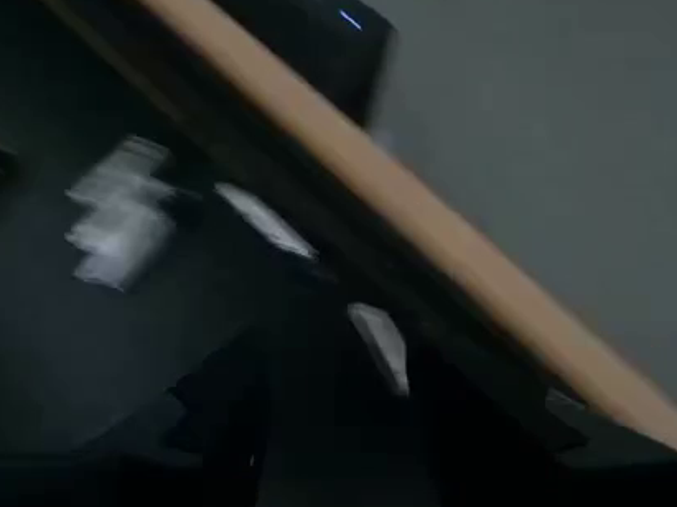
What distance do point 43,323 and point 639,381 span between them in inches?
7.99

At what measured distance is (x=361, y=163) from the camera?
0.187 meters

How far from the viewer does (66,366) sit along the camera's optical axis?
0.178 meters

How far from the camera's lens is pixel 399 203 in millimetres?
184

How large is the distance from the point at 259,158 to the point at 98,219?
61 millimetres

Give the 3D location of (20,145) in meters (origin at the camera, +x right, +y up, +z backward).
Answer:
(-0.120, 0.041, -0.191)

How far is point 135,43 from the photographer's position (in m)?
0.187

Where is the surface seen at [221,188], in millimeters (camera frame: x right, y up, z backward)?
(-42, 23, -189)

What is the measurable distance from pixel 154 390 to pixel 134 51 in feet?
0.397

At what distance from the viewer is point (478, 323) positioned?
0.586 ft

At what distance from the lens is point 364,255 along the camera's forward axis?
0.178 meters

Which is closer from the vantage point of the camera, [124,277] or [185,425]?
[185,425]

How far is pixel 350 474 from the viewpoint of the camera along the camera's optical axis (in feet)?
0.578

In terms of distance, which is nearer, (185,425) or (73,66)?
(185,425)

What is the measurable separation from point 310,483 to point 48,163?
5.82 inches

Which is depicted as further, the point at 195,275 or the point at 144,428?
the point at 195,275

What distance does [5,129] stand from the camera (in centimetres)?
19.1

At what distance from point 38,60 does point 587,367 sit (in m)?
0.226

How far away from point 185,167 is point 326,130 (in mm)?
53

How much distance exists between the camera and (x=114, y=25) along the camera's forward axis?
189 mm

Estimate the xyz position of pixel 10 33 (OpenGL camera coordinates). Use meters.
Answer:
(-0.130, 0.087, -0.199)
